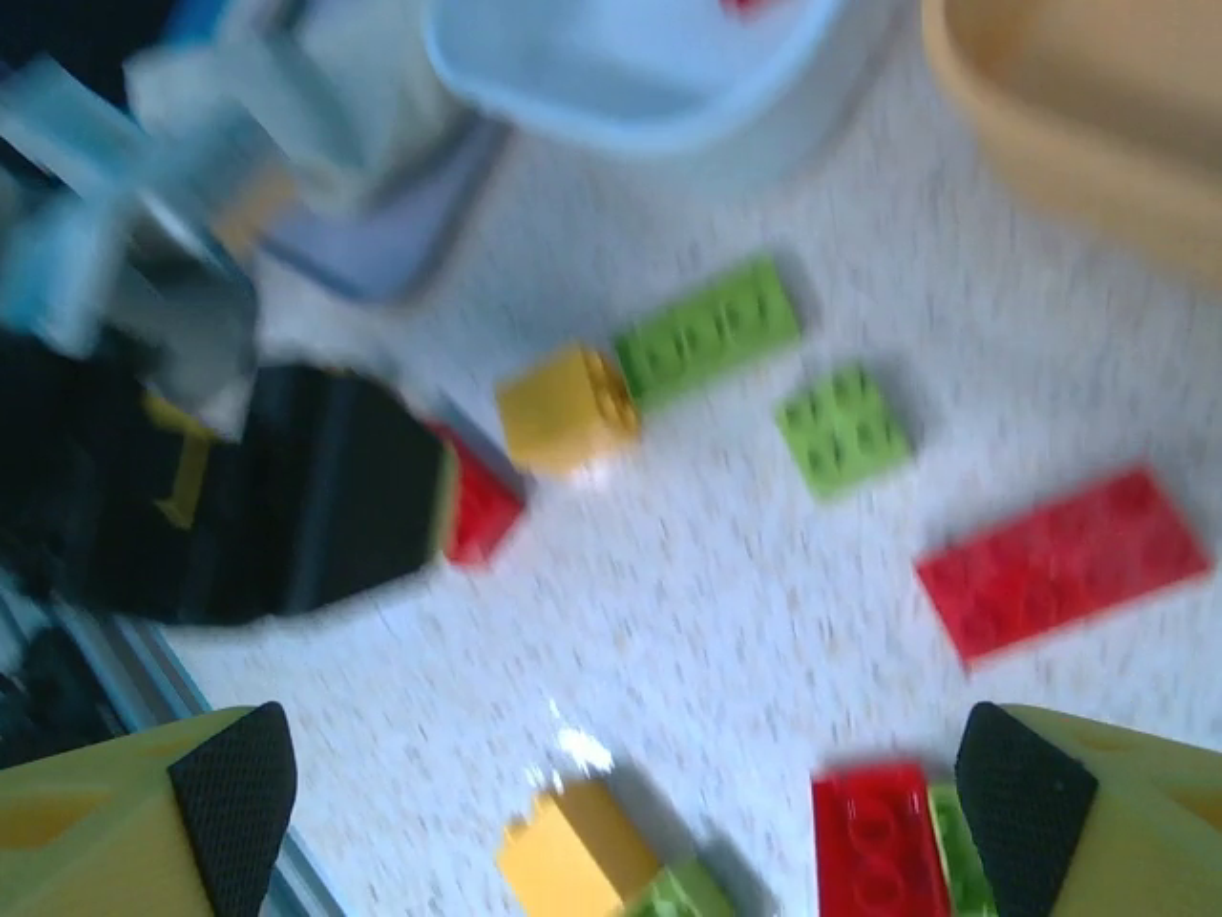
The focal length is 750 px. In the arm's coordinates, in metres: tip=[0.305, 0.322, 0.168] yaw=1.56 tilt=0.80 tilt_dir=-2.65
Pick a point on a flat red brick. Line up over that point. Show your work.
Flat red brick: at (1062, 564)
Where the gripper would land: (853, 677)
Offset right in the image ≈ 0.060 m
Offset up in the image ≈ 0.031 m
Image right, in the arm's axes = (cos(yaw), sin(yaw)) = (cos(1.56), sin(1.56)) = (0.011, 1.000)
Image up, in the arm's axes = (-sin(yaw), cos(yaw)) = (-1.000, 0.011)
Move = offset right × image right + offset up × image up = 0.060 × (0.011, 1.000) + 0.031 × (-1.000, 0.011) = (-0.030, 0.060) m
Target = tip + move = (0.305, 0.322) + (-0.030, 0.060) = (0.275, 0.382) m
Length of the move = √((-0.030)² + 0.060²) = 0.067 m
Lined up already (within 0.02 m)? 0.067 ≥ 0.02, so no
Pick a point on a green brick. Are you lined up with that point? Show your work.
Green brick: at (711, 329)
Where the gripper would land: (853, 677)
Offset right in the image ≈ -0.037 m
Offset up in the image ≈ 0.119 m
Image right, in the arm's axes = (cos(yaw), sin(yaw)) = (cos(1.56), sin(1.56)) = (0.011, 1.000)
Image up, in the arm's axes = (-sin(yaw), cos(yaw)) = (-1.000, 0.011)
Move = offset right × image right + offset up × image up = -0.037 × (0.011, 1.000) + 0.119 × (-1.000, 0.011) = (-0.119, -0.036) m
Target = tip + move = (0.305, 0.322) + (-0.119, -0.036) = (0.186, 0.286) m
Length of the move = √((-0.119)² + (-0.036)²) = 0.124 m
Lined up (within 0.02 m)? 0.124 ≥ 0.02, so no
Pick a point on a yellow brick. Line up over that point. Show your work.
Yellow brick: at (562, 405)
Where the gripper would land: (853, 677)
Offset right in the image ≈ -0.085 m
Offset up in the image ≈ 0.091 m
Image right, in the arm's axes = (cos(yaw), sin(yaw)) = (cos(1.56), sin(1.56)) = (0.011, 1.000)
Image up, in the arm's axes = (-sin(yaw), cos(yaw)) = (-1.000, 0.011)
Move = offset right × image right + offset up × image up = -0.085 × (0.011, 1.000) + 0.091 × (-1.000, 0.011) = (-0.092, -0.084) m
Target = tip + move = (0.305, 0.322) + (-0.092, -0.084) = (0.213, 0.238) m
Length of the move = √((-0.092)² + (-0.084)²) = 0.125 m
Lined up already (within 0.02 m)? 0.125 ≥ 0.02, so no
